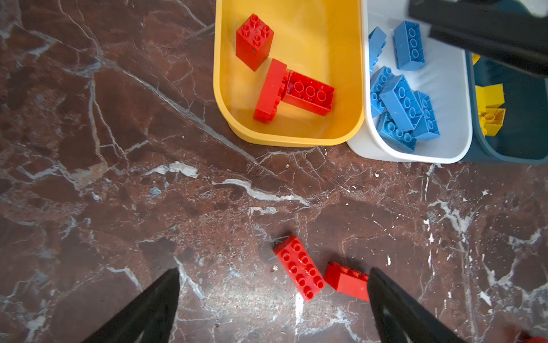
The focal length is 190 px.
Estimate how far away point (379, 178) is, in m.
0.28
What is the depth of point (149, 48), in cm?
23.1
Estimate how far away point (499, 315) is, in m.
0.31
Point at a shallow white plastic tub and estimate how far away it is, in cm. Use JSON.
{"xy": [440, 79], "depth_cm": 28.3}
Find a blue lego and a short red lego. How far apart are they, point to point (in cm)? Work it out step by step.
Blue lego: pixel (408, 42), depth ~ 29.6 cm
Short red lego: pixel (295, 260), depth ~ 22.3 cm
Difference in the image plane ~ 33.7 cm
Depth difference = 29.6 - 22.3 = 7.3 cm
Straight-line distance = sqrt(difference in the image plane**2 + depth difference**2) = sqrt(33.7**2 + 7.3**2) = 34.5 cm
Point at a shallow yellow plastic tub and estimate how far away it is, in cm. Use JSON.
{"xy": [316, 43], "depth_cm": 28.1}
